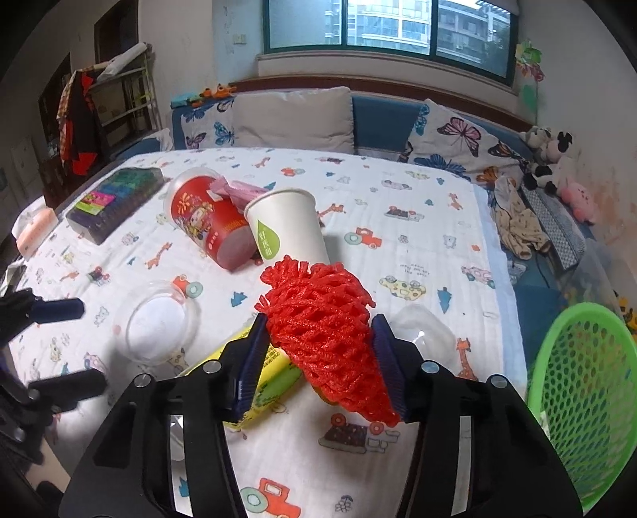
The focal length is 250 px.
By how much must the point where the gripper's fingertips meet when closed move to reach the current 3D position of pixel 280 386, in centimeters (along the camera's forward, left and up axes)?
(1.7, 2.8, -5.0)

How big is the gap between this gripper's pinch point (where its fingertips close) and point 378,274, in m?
0.14

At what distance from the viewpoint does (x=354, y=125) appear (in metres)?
1.06

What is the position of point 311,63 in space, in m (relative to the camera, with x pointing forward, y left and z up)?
(1.428, 0.068, 1.457)

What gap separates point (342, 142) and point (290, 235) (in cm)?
98.3

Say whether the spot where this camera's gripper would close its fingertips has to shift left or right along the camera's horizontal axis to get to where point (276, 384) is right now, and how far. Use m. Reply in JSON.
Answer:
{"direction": "left", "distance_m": 0.029}

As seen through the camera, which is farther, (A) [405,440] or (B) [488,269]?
(B) [488,269]

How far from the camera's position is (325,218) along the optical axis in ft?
1.07

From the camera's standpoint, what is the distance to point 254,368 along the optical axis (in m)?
0.08

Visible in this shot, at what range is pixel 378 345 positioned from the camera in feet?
0.33

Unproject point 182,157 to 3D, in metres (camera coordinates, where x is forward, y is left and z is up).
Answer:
(0.542, 0.370, 0.267)

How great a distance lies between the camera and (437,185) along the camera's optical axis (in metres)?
0.41

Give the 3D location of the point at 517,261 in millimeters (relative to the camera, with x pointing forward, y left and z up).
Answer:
(655, -688, -14)

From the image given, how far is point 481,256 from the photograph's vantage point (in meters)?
0.27

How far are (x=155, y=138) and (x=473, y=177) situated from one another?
193.7 cm

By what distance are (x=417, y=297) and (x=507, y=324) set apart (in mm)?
112

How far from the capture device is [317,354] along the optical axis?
101 mm

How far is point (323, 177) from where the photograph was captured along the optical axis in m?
0.41

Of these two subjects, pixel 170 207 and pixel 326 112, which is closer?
pixel 170 207

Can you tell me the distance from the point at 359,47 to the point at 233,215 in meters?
1.93

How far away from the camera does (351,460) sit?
5.09 inches

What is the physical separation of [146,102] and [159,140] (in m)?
0.50

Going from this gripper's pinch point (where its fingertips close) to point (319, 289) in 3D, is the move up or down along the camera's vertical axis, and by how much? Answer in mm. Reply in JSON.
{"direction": "up", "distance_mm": 21}

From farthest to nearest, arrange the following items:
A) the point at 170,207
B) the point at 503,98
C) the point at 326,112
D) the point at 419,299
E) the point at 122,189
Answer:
the point at 503,98 → the point at 326,112 → the point at 122,189 → the point at 170,207 → the point at 419,299

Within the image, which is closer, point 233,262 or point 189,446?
point 189,446

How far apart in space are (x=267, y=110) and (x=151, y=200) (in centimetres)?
84.1

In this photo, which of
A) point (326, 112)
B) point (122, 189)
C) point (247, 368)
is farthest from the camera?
point (326, 112)
